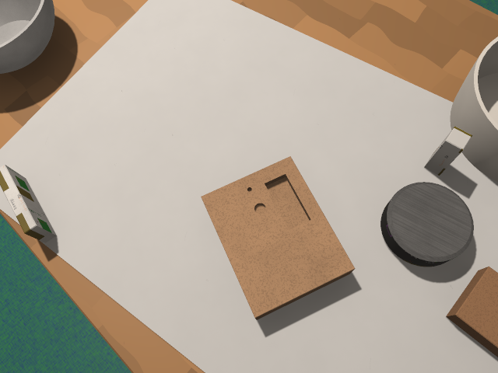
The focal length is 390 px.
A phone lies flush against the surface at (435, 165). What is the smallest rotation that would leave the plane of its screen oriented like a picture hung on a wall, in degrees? around 0°
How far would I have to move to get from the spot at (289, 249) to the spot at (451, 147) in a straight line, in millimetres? around 194 millimeters
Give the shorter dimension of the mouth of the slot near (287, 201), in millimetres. around 26 millimeters
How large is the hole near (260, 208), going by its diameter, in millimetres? around 12 millimeters
